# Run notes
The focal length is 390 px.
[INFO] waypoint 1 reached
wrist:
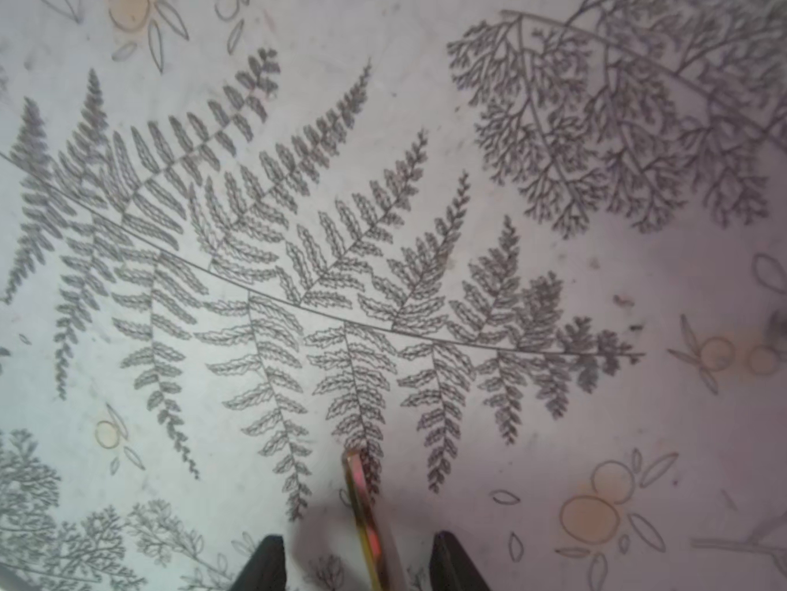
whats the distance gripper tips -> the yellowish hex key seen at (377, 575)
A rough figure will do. 1 centimeter
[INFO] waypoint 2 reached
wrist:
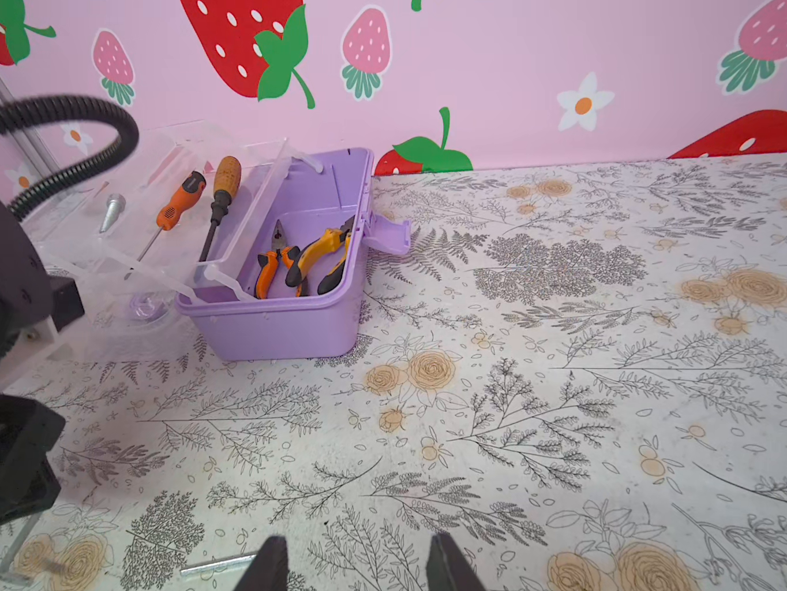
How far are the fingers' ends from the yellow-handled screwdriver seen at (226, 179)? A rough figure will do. 41 centimeters
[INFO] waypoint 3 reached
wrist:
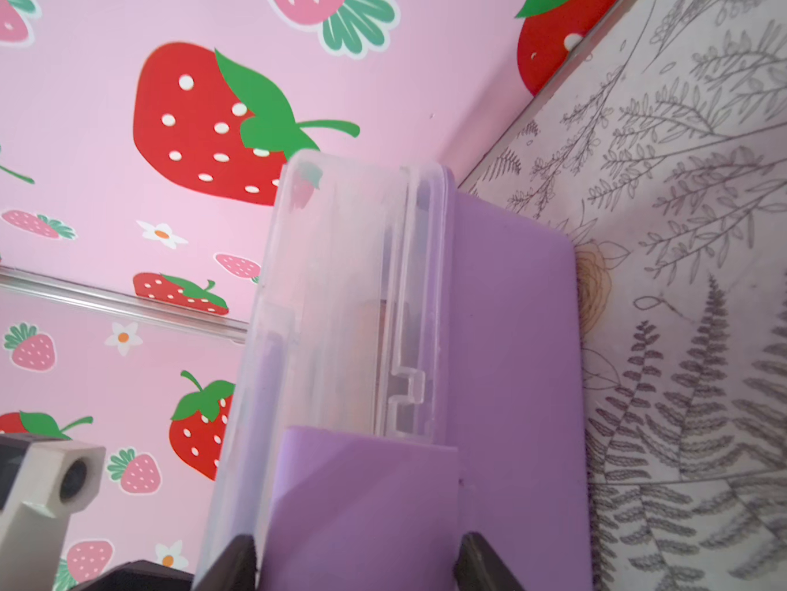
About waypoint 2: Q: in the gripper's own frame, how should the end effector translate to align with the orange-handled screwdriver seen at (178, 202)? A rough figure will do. 19 centimeters to the left, 2 centimeters up
